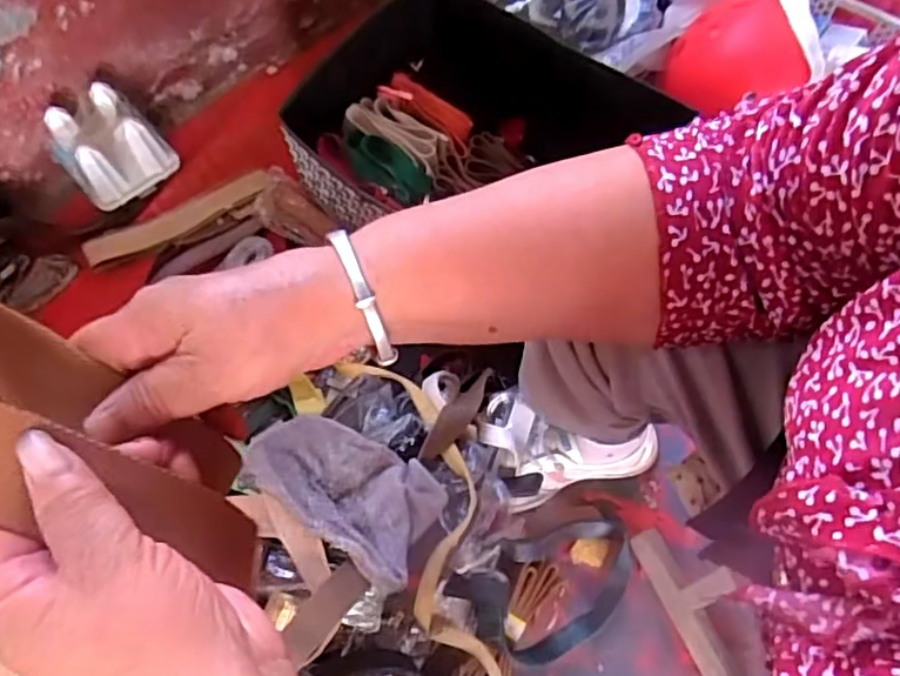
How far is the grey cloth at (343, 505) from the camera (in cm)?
64.2
